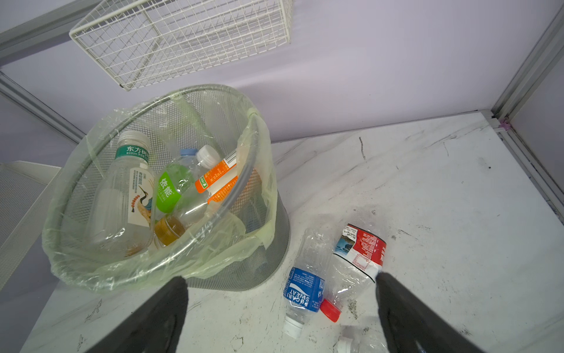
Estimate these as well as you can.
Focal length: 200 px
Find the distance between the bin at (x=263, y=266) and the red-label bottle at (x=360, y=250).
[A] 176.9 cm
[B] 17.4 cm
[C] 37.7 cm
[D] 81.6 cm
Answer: [B] 17.4 cm
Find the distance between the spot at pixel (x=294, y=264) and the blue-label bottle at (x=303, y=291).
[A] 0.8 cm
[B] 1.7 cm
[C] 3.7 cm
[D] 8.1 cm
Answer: [D] 8.1 cm
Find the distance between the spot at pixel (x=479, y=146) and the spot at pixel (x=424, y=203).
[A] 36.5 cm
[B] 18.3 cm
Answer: [B] 18.3 cm
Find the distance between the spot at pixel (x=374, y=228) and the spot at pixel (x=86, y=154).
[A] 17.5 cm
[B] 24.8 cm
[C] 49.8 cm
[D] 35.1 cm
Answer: [C] 49.8 cm
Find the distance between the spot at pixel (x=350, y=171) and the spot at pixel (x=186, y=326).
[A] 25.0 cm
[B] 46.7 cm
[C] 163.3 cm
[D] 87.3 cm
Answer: [B] 46.7 cm
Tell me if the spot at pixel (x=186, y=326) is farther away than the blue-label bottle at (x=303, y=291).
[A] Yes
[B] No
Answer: [A] Yes
